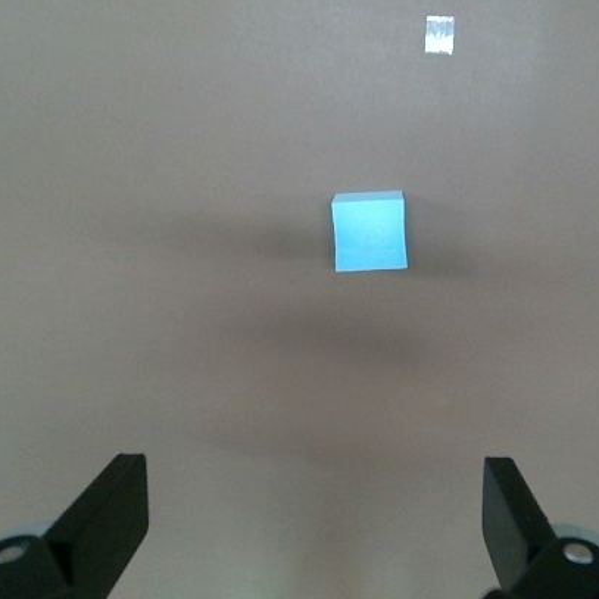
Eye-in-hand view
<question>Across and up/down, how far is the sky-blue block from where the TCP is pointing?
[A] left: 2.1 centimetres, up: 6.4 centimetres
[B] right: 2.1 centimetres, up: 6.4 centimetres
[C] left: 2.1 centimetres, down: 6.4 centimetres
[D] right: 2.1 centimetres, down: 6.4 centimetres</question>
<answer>[B]</answer>
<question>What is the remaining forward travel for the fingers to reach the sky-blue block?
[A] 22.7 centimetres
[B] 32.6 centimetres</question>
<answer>[B]</answer>
